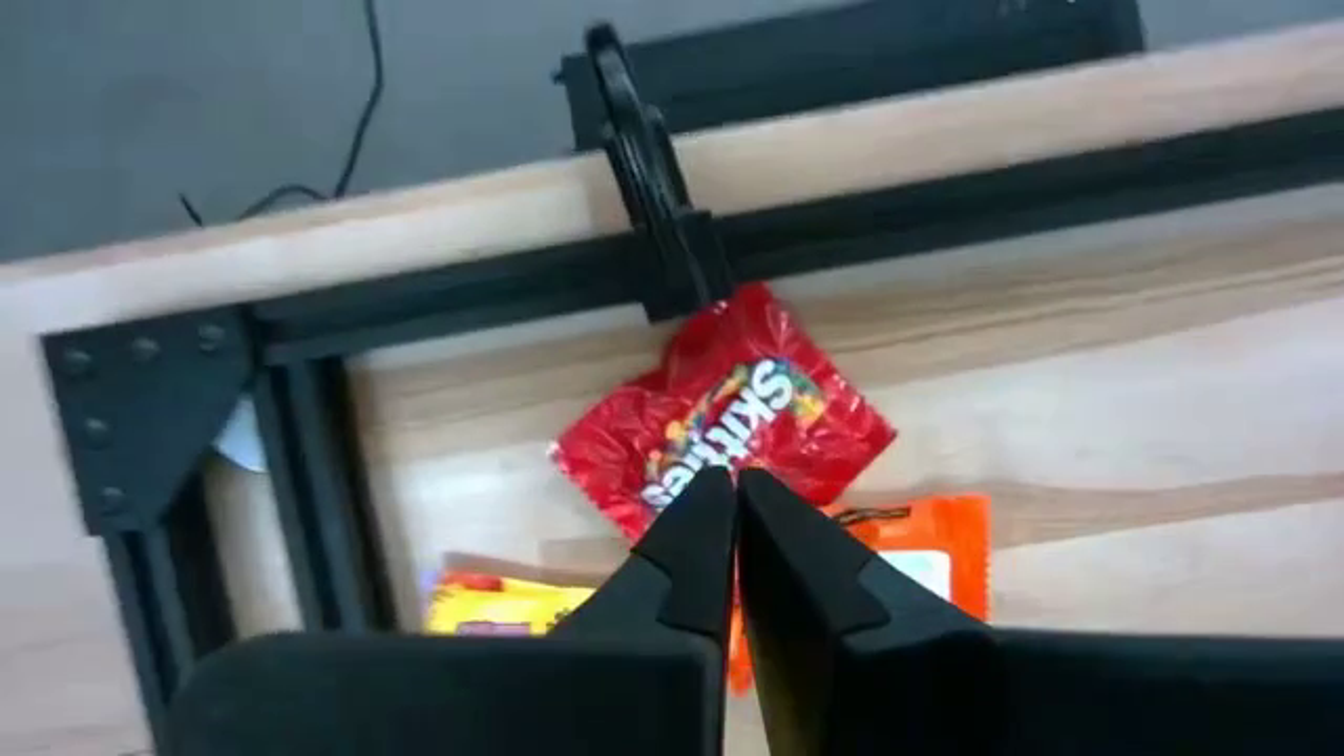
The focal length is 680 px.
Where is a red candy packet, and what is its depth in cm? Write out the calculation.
Pixel: (744, 402)
Edges: (625, 533), (822, 353)
Span in pixels = sqrt((822 - 625)^2 + (533 - 353)^2) = 267 px
Actual span ≈ 8.0 cm
Distance from the camera = focal length * actual span / span in pixels = 680 * 8.0 / 267 = 20.4 cm
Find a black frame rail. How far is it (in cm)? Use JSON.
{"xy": [152, 376], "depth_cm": 19.2}
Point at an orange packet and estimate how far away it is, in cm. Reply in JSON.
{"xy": [927, 534], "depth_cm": 19.5}
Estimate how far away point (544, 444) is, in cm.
21.2
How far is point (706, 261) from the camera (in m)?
0.181
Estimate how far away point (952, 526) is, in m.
0.195
